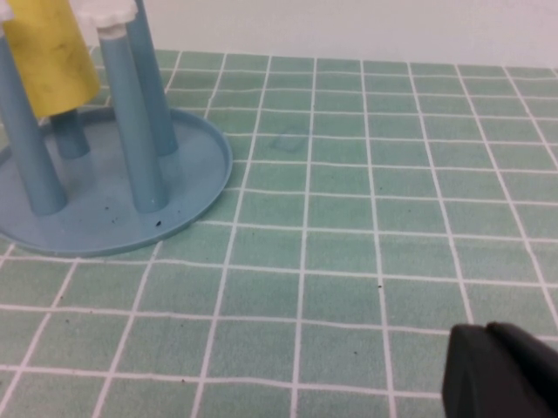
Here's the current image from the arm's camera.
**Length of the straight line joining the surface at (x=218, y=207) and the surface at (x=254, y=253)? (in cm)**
4.9 cm

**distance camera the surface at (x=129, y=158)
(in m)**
0.321 m

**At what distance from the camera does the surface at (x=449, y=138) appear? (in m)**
0.408 m

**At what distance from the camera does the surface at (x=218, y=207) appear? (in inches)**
13.6 in

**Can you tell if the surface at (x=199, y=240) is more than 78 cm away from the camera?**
no

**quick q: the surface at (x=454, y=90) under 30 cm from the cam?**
no

